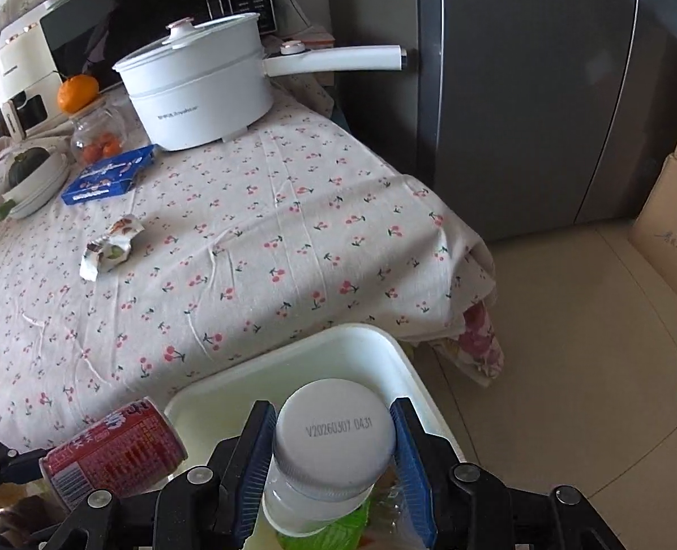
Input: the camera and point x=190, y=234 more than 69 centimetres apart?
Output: No.
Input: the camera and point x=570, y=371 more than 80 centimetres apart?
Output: No.
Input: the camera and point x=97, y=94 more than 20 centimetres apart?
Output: Yes.
